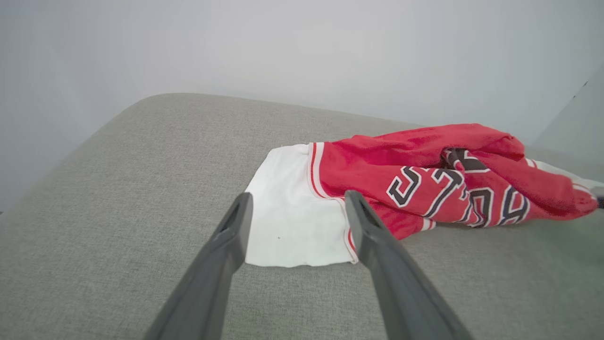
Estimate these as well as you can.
<question>How much more remote from the camera is the point at (181, 20) than the point at (547, 213)?</question>
<answer>27.8 centimeters farther.</answer>
<question>How far do you reckon the point at (488, 61) is from the point at (494, 242)?</question>
<answer>Roughly 50.4 centimeters.</answer>
<question>Looking at this photo, what's the depth of the point at (488, 61)?</question>
<answer>Estimated at 53.6 centimeters.</answer>
<question>Find the distance between the point at (547, 213) and the point at (467, 301).</question>
<answer>Looks like 12.2 centimeters.</answer>
<question>The point at (181, 20) and the point at (424, 174): distance?</question>
<answer>About 57.0 centimeters, straight-line.</answer>
<question>How much more depth does the point at (60, 162) have than the point at (467, 301)?</question>
<answer>Around 8.3 centimeters, I think.</answer>
<question>Is the gap between the camera and the point at (424, 174) smaller than 50 centimeters? Return a boolean.</question>
<answer>true</answer>
